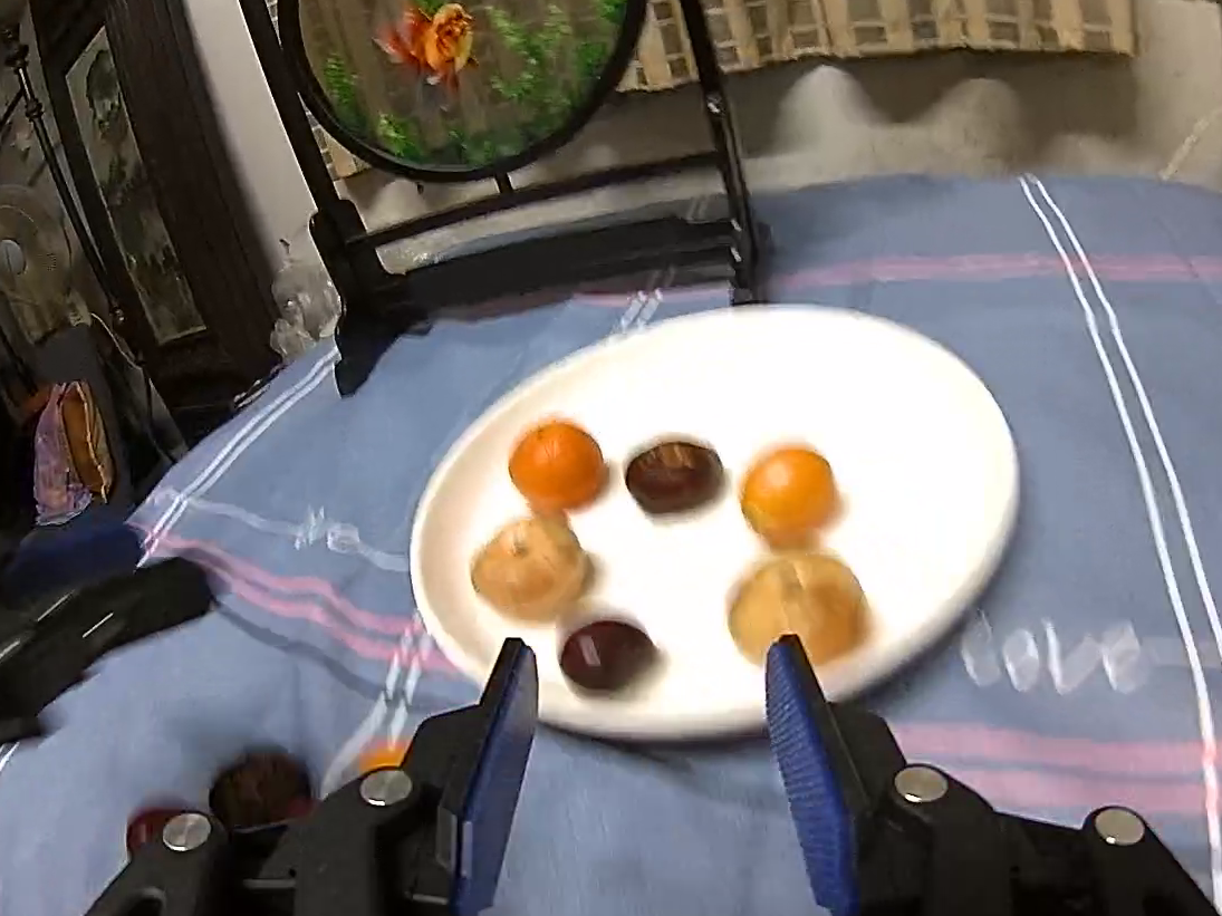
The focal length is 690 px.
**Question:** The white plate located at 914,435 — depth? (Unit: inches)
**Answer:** 11.3 inches

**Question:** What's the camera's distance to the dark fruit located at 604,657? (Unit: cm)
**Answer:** 22.2 centimetres

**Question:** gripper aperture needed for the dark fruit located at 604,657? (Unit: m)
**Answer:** 0.029 metres

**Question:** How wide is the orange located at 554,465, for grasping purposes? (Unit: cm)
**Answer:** 4.1 centimetres

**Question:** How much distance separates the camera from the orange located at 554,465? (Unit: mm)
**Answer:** 304 millimetres

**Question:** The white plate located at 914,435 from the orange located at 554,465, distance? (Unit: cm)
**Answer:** 16.1 centimetres

